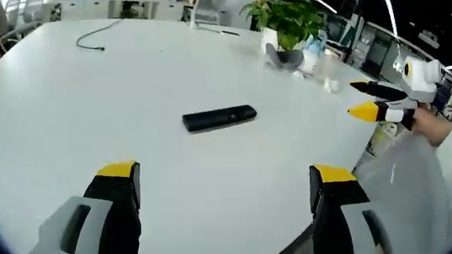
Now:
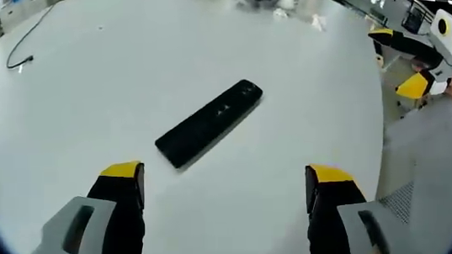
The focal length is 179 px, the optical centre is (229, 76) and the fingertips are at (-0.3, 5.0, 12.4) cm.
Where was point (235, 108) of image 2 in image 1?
[236, 117]
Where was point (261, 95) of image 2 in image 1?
[255, 115]
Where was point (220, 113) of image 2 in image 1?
[226, 115]
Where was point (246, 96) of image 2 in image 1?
[245, 113]
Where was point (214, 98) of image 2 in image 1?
[225, 108]
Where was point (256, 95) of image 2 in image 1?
[252, 115]
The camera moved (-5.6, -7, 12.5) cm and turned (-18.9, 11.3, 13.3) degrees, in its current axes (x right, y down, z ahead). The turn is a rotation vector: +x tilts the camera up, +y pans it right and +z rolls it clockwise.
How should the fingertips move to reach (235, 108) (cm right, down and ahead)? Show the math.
Same point in image 1: (236, 117)
Lens distortion: small
Corrected for the turn = (236, 117) rotated by (18.9, -11.3, -13.3) degrees = (203, 59)
Disparity in y = 59 - 108 = -49 px
Pixels from centre = 59 - 76 = -17 px
Depth = (focal length * move down - pixels from centre * move ahead) / disparity = (179 * (-7) - (-17) * 12.5) / (-49) = (-1253 - (-212.5)) / (-49) = -1040.5 / (-49) = 21.2 cm
Right of the camera = (x - centre x) * depth / focal length = (235 - 229) * 21.2 / 179 = 0.7 cm
Down from the camera = (y - centre y) * depth / focal length = (108 - 76) * 21.2 / 179 = 3.8 cm
From the fingertips = (right, down, depth) - fingertips = (0.7, 3.8, 21.2) - (-0.3, 5.0, 12.4) = (1.0, -1.2, 8.8) cm
Between the fingers? no
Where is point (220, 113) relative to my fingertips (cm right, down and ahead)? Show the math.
Same point in image 1: (226, 115)
Lens distortion: small
Corrected for the turn = (226, 115) rotated by (18.9, -11.3, -13.3) degrees = (193, 60)
Disparity in y = 60 - 113 = -53 px
Pixels from centre = 60 - 76 = -16 px
Depth = (focal length * move down - pixels from centre * move ahead) / disparity = (179 * (-7) - (-16) * 12.5) / (-53) = (-1253 - (-200)) / (-53) = -1053 / (-53) = 19.9 cm
Right of the camera = (x - centre x) * depth / focal length = (220 - 229) * 19.9 / 179 = -1.0 cm
Down from the camera = (y - centre y) * depth / focal length = (113 - 76) * 19.9 / 179 = 4.1 cm
From the fingertips = (right, down, depth) - fingertips = (-1.0, 4.1, 19.9) - (-0.3, 5.0, 12.4) = (-0.7, -0.9, 7.5) cm
Between the fingers? no
